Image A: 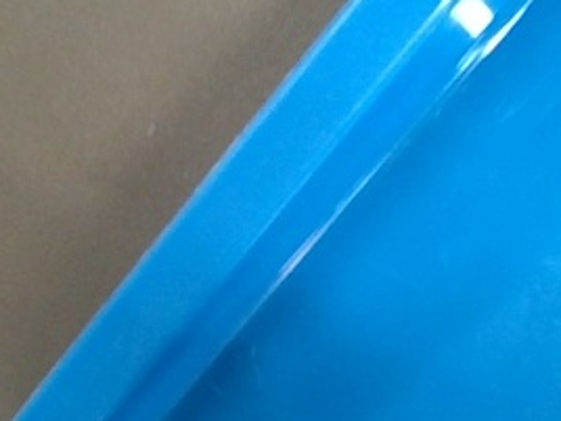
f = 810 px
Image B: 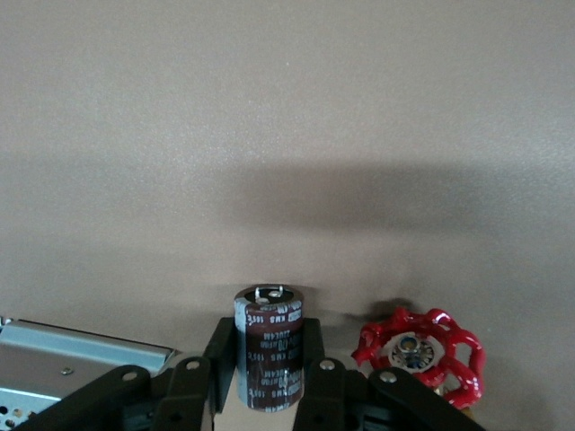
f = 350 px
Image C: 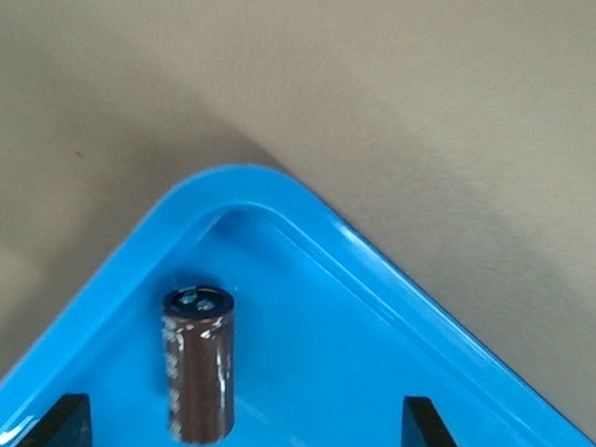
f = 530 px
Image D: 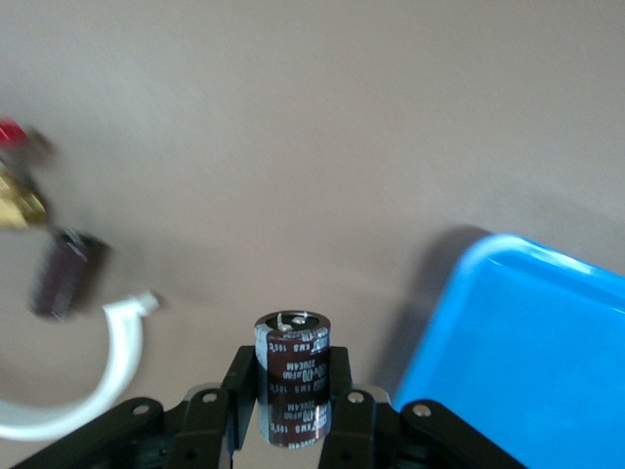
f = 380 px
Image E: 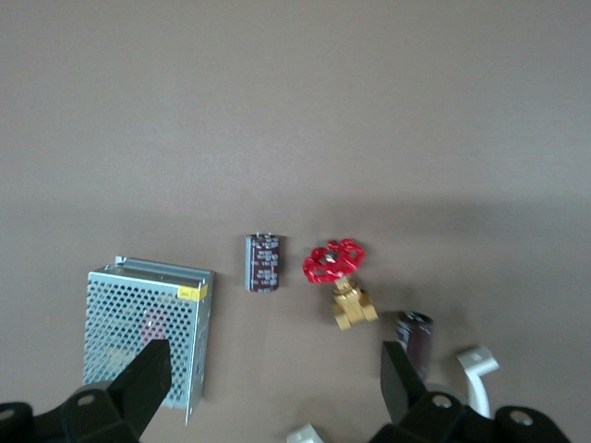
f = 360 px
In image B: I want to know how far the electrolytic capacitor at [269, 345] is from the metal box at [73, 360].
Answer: I'd say 9.5 centimetres.
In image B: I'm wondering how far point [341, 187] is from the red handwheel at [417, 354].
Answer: roughly 7.6 centimetres
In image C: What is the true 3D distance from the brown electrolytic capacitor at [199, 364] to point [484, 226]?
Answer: Around 13.1 centimetres.
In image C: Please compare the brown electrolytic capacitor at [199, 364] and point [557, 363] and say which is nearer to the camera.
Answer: The closer one is the brown electrolytic capacitor at [199, 364].
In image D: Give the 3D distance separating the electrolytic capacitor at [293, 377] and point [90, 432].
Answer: Just about 6.5 centimetres.
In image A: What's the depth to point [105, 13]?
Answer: 17.8 centimetres, roughly.
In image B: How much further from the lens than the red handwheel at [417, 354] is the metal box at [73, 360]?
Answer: Roughly 2.5 centimetres farther from the camera.
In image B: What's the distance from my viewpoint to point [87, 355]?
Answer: The camera is 16.3 centimetres from point [87, 355].
